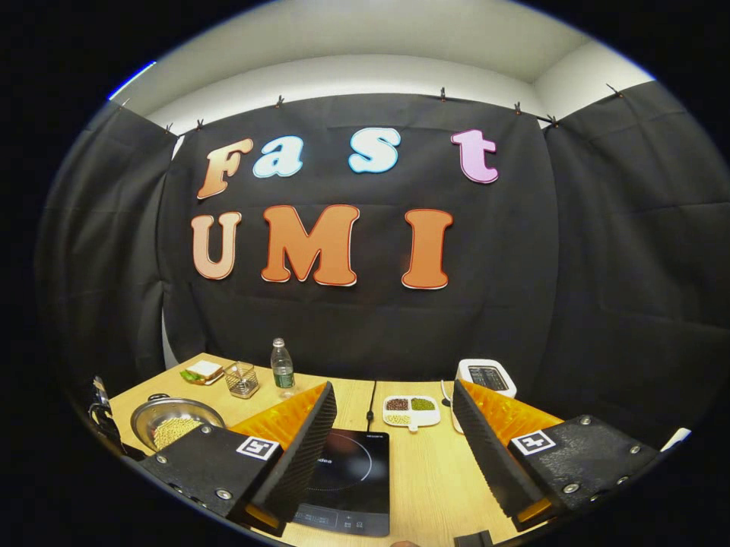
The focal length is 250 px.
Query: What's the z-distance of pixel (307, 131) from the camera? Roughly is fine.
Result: The camera is 82 cm from pixel (307, 131).
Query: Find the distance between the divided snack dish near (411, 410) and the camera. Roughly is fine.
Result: Roughly 55 cm.
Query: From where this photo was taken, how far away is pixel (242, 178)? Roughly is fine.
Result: Looks like 85 cm.
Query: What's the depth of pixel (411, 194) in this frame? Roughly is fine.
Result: It's 79 cm away.
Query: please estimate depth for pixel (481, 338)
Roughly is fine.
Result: It's about 78 cm away.
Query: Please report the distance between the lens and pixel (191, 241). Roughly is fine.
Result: The camera is 88 cm from pixel (191, 241).
